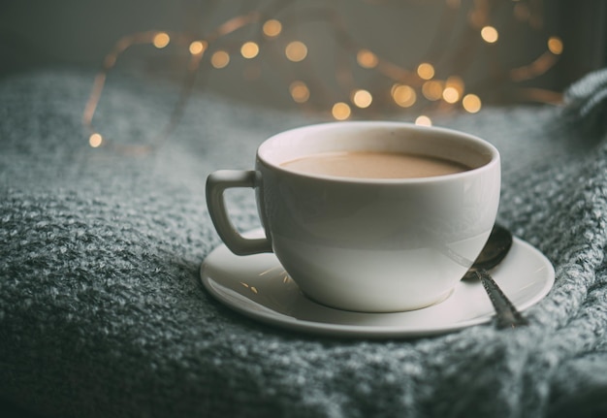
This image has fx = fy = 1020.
Question: How far are the cup handle located at 222,212 and the metal spoon located at 489,283 from each other? Measure in inches. A rough figure will do.
Answer: 5 inches.

Question: which is larger the white saucer or the white coffee cup
Answer: The white saucer.

Question: Jaw opening for the cup handle located at 222,212? Measure in inches. A rough figure will do.
Answer: 1 inch.

